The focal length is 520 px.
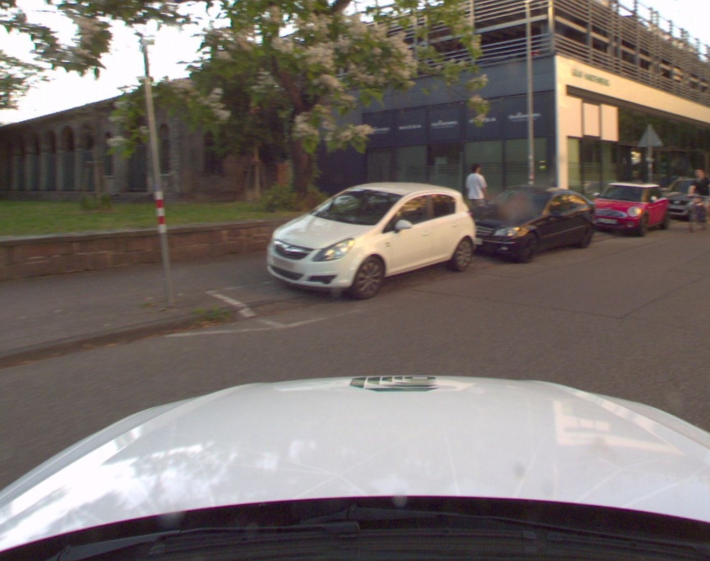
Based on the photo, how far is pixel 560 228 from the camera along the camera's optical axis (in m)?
11.1

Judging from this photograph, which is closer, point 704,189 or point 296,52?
point 296,52

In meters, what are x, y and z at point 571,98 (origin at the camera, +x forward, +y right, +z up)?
(17.94, 7.95, 6.52)

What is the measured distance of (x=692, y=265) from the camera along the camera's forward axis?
8976mm

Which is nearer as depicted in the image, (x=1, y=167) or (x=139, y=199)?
(x=139, y=199)

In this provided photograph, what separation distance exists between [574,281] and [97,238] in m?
7.56

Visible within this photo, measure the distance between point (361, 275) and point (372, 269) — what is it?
0.17 metres

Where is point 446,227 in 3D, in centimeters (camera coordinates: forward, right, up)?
(871, 155, 88)

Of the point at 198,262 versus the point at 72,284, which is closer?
the point at 72,284

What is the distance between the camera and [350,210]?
8.43 m

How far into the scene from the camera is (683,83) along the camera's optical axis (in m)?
26.4

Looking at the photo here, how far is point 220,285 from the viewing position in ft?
25.5

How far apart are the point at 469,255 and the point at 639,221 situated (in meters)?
7.14

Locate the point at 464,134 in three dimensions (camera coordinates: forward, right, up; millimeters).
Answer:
(19903, 4361, 5661)

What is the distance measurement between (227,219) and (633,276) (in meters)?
8.64

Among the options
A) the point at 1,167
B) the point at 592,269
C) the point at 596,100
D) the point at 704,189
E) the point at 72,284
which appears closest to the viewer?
the point at 72,284

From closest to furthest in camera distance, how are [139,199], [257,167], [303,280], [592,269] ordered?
[303,280] < [592,269] < [257,167] < [139,199]

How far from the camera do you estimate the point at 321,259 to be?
7203 mm

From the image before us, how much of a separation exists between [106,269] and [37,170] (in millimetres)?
35225

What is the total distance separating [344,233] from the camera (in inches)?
289

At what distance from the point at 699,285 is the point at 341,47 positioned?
19.9ft

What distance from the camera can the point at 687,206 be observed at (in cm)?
1777

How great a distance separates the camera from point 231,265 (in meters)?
9.19
